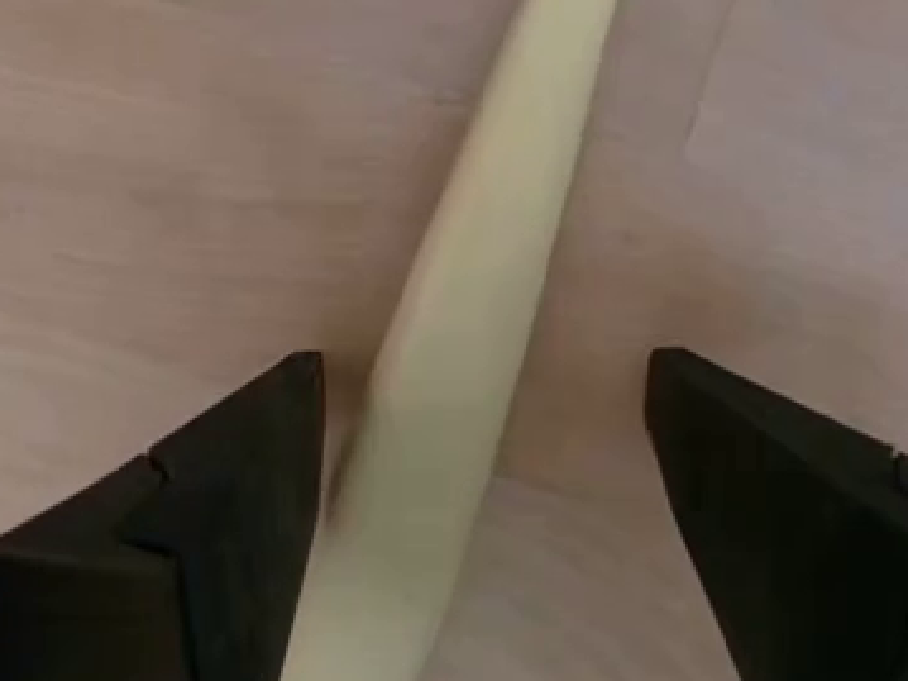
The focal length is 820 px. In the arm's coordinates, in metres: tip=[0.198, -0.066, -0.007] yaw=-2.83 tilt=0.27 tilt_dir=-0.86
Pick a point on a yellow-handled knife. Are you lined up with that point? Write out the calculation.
Yellow-handled knife: pixel (469, 340)
Where the gripper would land: (484, 384)
Gap right in the picture ≈ -0.002 m
Gap up in the picture ≈ 0.008 m
Picture right, in the arm's axes = (cos(yaw), sin(yaw)) = (cos(-2.83), sin(-2.83)) = (-0.952, -0.307)
Picture up, in the arm's axes = (-sin(yaw), cos(yaw)) = (0.307, -0.952)
Move = gap right × picture right + gap up × picture up = -0.002 × (-0.952, -0.307) + 0.008 × (0.307, -0.952) = (0.004, -0.007) m
Goal = tip + move = (0.198, -0.066) + (0.004, -0.007) = (0.202, -0.073) m
Distance to move = √(0.004² + (-0.007)²) = 0.008 m
Lined up (within 0.02 m)? 0.008 < 0.02, so yes
